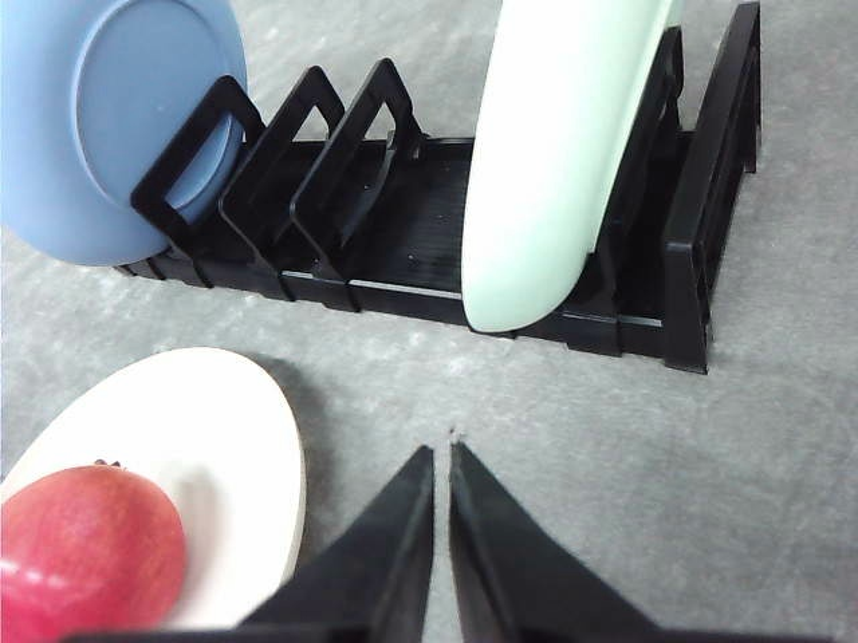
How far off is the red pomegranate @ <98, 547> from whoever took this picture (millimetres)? Approx. 230 millimetres
